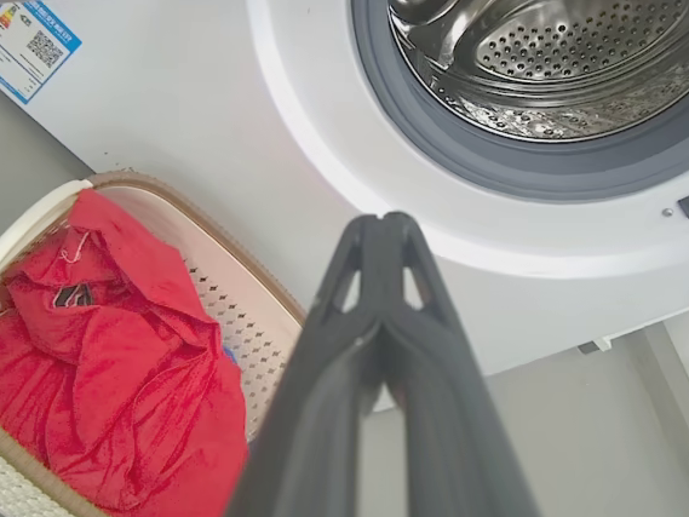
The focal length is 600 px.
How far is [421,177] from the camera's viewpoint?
540 millimetres

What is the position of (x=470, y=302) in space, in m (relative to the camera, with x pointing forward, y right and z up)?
(0.601, 0.127, -0.045)

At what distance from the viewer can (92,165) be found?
611 millimetres

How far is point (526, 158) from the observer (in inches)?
20.59

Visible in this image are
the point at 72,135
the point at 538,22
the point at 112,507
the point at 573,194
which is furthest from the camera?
the point at 538,22

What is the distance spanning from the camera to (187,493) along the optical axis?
1.574 ft

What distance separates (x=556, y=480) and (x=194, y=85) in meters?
0.942

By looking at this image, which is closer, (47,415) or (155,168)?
(47,415)

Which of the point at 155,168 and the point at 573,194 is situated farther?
the point at 155,168

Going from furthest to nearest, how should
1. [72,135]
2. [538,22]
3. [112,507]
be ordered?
[538,22], [72,135], [112,507]

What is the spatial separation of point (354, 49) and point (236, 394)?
31.3cm

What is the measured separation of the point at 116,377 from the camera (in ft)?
1.551

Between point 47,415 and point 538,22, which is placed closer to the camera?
point 47,415

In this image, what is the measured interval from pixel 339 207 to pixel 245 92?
5.34 inches

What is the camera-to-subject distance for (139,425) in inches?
19.10

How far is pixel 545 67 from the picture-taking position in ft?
2.670

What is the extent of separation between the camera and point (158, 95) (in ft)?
1.737

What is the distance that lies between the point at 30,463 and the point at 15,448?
0.012m

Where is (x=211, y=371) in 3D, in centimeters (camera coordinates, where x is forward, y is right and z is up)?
(53.6, -11.3, -9.5)

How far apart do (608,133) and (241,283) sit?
362 millimetres

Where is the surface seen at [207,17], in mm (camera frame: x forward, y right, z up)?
(467, -110, 192)

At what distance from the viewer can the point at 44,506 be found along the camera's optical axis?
404 millimetres

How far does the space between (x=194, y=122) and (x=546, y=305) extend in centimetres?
37.9
